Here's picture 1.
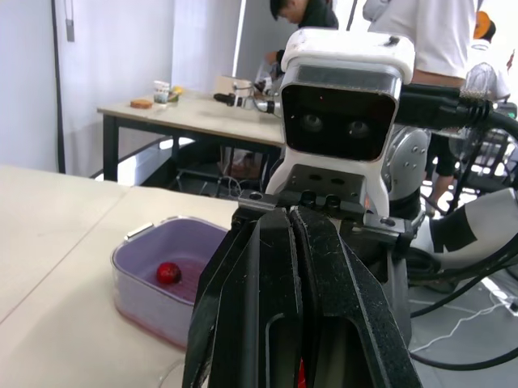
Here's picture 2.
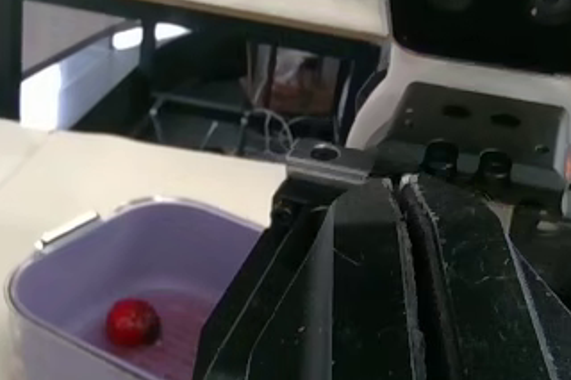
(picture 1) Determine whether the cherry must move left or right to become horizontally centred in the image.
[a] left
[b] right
[b] right
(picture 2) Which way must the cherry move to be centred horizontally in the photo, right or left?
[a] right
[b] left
[a] right
